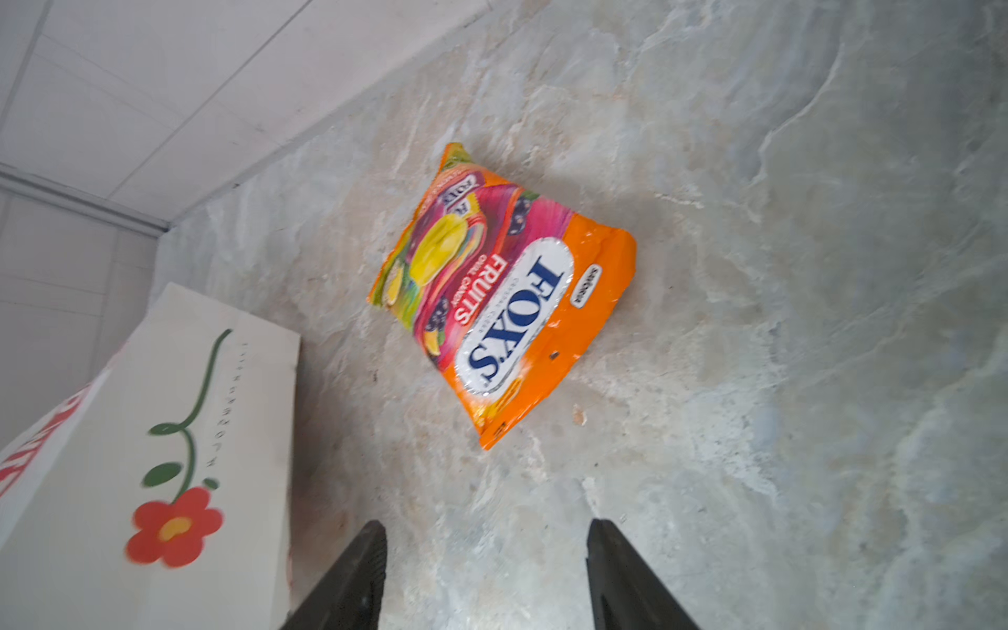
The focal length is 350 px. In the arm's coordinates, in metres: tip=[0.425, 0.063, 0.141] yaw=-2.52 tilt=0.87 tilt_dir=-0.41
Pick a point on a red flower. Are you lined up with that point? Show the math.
Red flower: at (173, 526)
Going straight down, the gripper lands at: (598, 483)
Error right in the image ≈ -0.200 m
Error up in the image ≈ -0.018 m
Image right, in the arm's axes = (cos(yaw), sin(yaw)) = (cos(-2.52), sin(-2.52)) = (-0.813, -0.582)
Image up, in the arm's axes = (-sin(yaw), cos(yaw)) = (0.582, -0.813)
Move = error right * image right + error up * image up = -0.200 * (-0.813, -0.582) + (-0.018) * (0.582, -0.813) = (0.152, 0.131) m
Target = tip + move = (0.425, 0.063) + (0.152, 0.131) = (0.577, 0.194) m
Distance to move = sqrt(0.152^2 + 0.131^2) = 0.201 m
Lined up (within 0.02 m)? 0.201 >= 0.02, so no
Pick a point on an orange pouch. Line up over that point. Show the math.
Orange pouch: at (505, 276)
Going straight down, the gripper lands at: (598, 483)
Error right in the image ≈ -0.036 m
Error up in the image ≈ 0.111 m
Image right, in the arm's axes = (cos(yaw), sin(yaw)) = (cos(-2.52), sin(-2.52)) = (-0.813, -0.582)
Image up, in the arm's axes = (-sin(yaw), cos(yaw)) = (0.582, -0.813)
Move = error right * image right + error up * image up = -0.036 * (-0.813, -0.582) + 0.111 * (0.582, -0.813) = (0.094, -0.069) m
Target = tip + move = (0.425, 0.063) + (0.094, -0.069) = (0.519, -0.006) m
Distance to move = sqrt(0.094^2 + (-0.069)^2) = 0.117 m
Lined up to begin with (within 0.02 m)? 0.117 >= 0.02, so no
